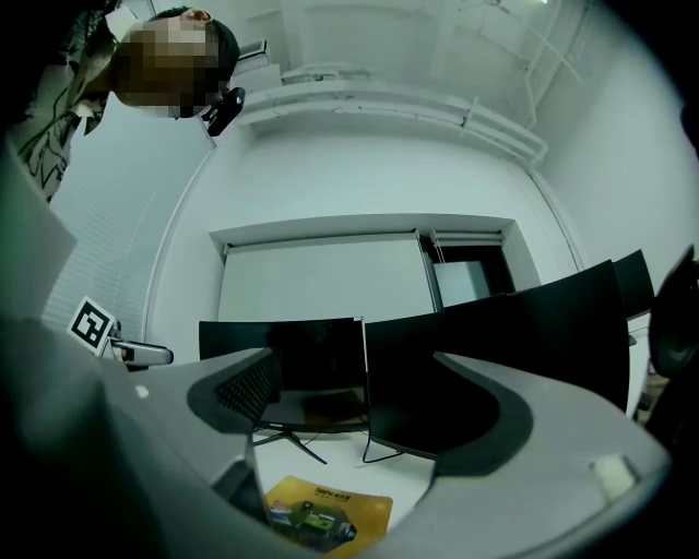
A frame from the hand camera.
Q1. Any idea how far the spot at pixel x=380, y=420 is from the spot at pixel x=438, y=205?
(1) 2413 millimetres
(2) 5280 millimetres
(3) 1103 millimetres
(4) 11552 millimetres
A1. 3

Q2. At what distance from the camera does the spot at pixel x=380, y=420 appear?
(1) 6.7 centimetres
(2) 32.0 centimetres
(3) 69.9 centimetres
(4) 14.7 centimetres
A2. 2

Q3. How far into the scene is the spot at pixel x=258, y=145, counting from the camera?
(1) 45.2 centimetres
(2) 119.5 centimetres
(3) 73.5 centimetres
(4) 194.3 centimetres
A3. 2

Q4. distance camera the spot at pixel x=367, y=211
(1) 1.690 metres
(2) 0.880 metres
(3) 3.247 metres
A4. 2

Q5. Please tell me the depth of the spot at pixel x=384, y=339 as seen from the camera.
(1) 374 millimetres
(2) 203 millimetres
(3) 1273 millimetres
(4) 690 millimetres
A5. 1

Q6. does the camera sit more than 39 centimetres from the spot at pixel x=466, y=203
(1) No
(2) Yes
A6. 2

